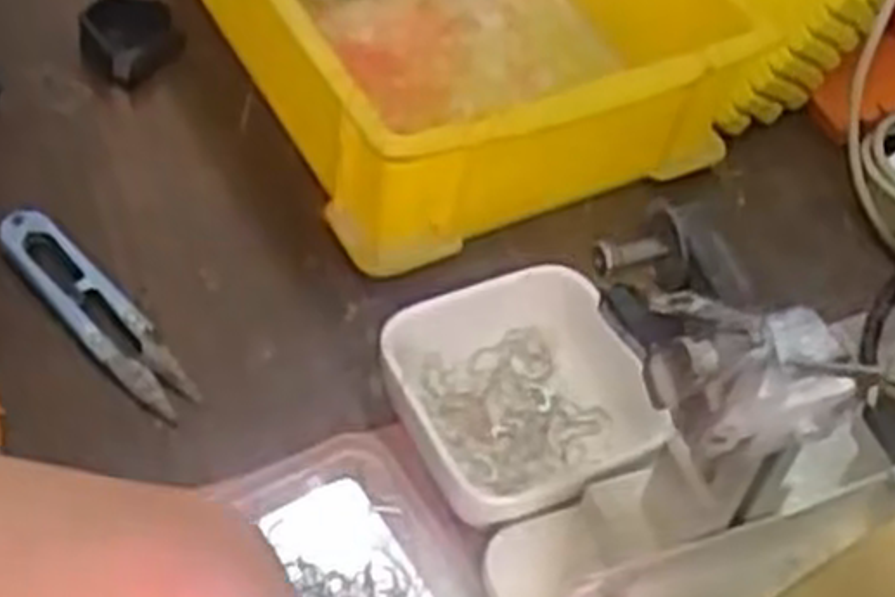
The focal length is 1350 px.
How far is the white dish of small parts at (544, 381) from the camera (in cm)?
45.5
